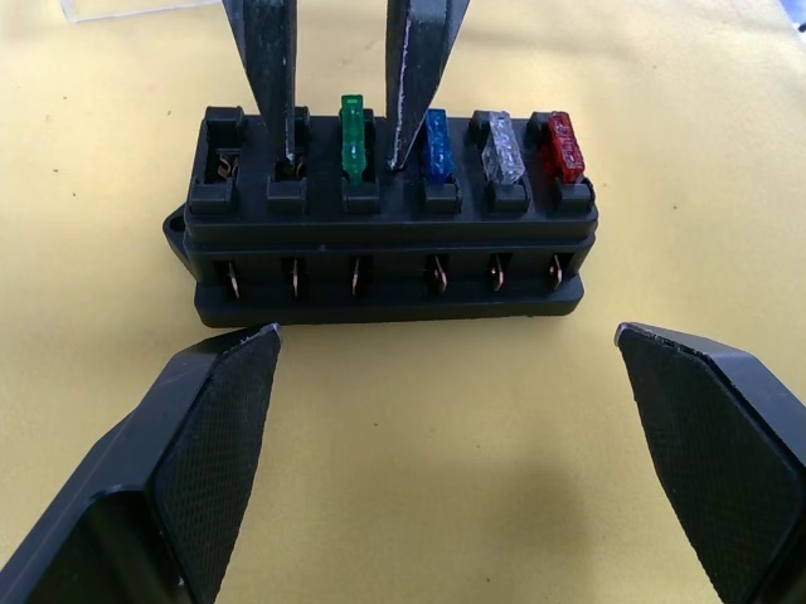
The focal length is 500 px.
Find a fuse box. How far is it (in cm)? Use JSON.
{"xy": [384, 246], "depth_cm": 10.9}
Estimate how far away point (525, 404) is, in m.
0.116
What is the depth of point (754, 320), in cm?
13.4
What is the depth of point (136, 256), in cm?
12.9
